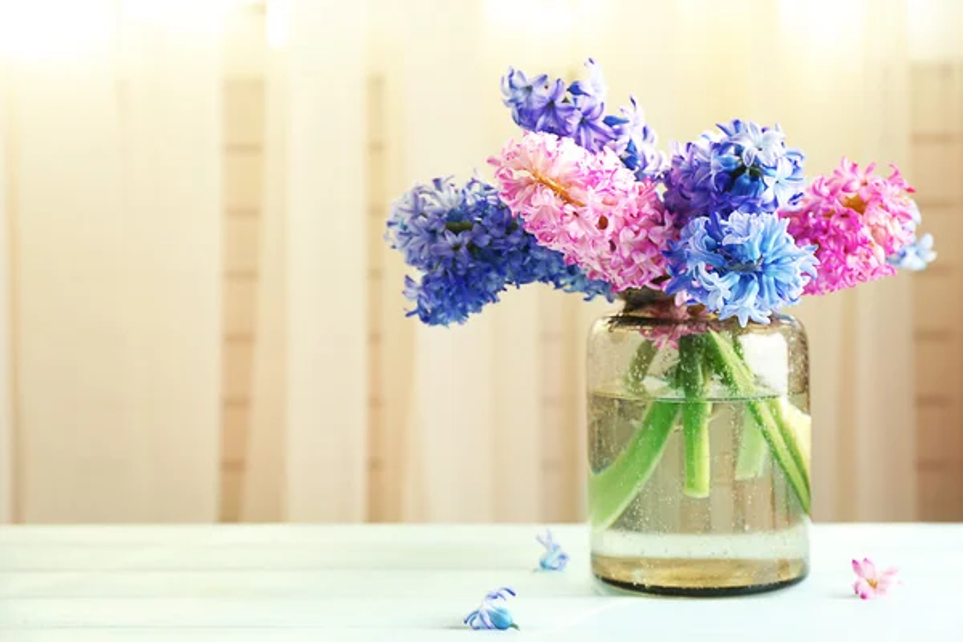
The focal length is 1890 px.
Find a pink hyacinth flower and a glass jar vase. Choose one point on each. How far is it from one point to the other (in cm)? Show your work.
Pink hyacinth flower: at (586, 209), depth: about 91.5 cm
Glass jar vase: at (697, 451), depth: about 97.1 cm
Difference across the image: about 13.5 cm
Depth difference = 97.1 - 91.5 = 5.6 cm
Distance = sqrt(difference across the image^2 + depth difference^2) = sqrt(13.5^2 + 5.6^2) = 14.6 cm
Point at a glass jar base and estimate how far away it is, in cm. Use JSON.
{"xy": [698, 575], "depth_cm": 98.0}
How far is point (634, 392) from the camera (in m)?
0.979
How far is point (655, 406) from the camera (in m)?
0.975
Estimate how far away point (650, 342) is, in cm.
97.3
